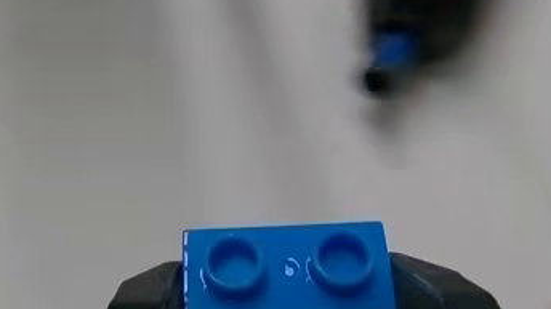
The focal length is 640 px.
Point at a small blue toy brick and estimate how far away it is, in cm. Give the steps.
Location: (287, 288)
Opposite edges: (185, 295), (393, 285)
Span in the image = sqrt((393 - 185)^2 + (295 - 285)^2) = 208 px
Physical span: about 3.0 cm
Distance = focal length * physical span / span in the image = 640 * 3.0 / 208 = 9.2 cm
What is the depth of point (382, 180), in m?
0.165
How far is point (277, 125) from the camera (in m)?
0.177
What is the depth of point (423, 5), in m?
0.167
